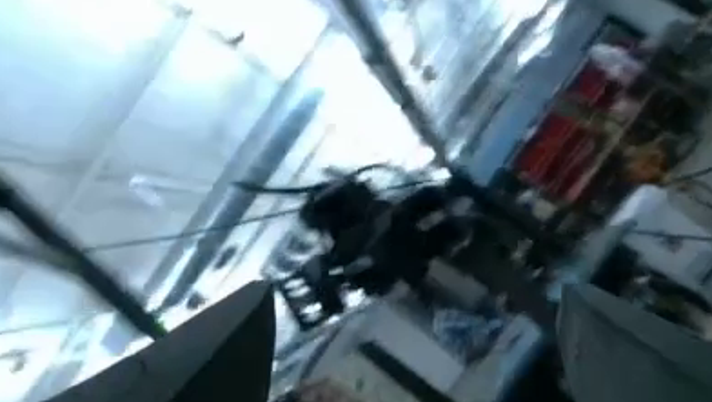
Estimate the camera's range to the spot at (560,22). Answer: Depth: 17 ft.
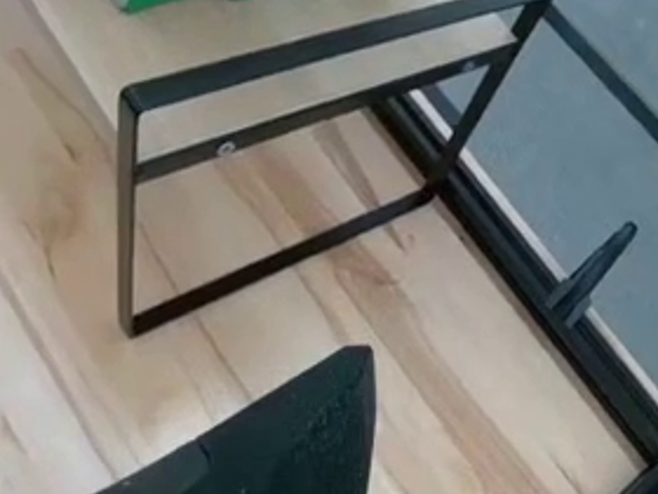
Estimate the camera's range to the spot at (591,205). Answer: Depth: 5 ft.
